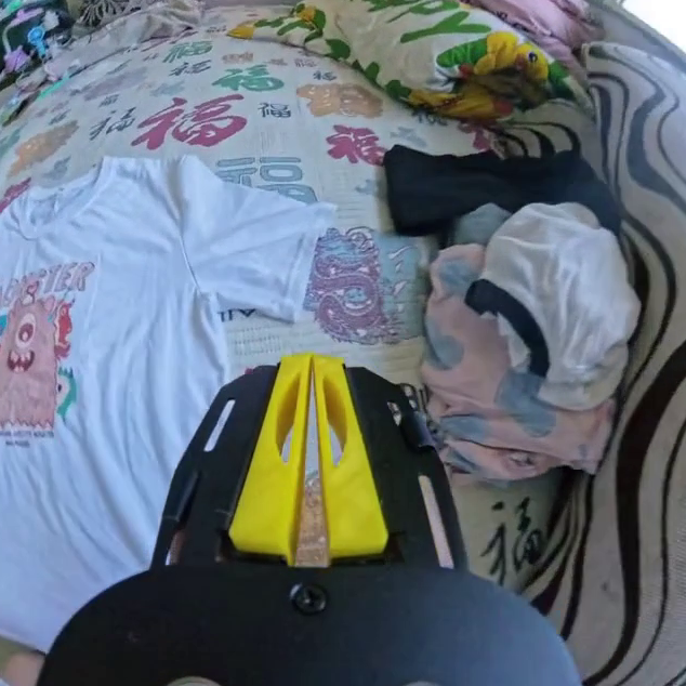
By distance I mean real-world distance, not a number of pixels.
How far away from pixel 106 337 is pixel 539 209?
0.44 m

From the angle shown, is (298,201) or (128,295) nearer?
(128,295)

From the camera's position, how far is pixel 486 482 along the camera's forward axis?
0.28 m

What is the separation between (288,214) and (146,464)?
305 millimetres

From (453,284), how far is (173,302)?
0.937 feet

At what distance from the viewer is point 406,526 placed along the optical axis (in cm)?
6.0

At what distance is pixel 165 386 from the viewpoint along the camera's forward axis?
249 millimetres

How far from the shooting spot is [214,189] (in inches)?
13.15

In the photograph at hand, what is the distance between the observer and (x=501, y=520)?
276 millimetres

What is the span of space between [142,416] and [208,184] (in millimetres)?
287

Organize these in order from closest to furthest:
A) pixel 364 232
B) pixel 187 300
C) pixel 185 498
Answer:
1. pixel 185 498
2. pixel 187 300
3. pixel 364 232

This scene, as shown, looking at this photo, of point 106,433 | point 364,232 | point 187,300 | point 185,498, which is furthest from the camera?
point 364,232

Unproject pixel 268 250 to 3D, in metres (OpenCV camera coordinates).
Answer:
(-0.079, -0.101, 0.317)

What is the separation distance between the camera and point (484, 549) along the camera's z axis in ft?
0.86

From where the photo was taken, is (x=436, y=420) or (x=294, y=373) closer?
(x=294, y=373)

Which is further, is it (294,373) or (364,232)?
(364,232)

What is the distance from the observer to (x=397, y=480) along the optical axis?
0.07 meters

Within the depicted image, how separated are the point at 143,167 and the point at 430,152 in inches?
17.72

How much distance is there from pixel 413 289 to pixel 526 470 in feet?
0.73

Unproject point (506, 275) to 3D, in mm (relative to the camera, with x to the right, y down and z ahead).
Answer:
(133, -56, 227)

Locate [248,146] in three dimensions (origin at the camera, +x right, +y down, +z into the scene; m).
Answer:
(-0.129, -0.283, 0.374)

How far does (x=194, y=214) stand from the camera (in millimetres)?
316

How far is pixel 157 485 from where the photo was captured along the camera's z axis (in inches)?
8.56
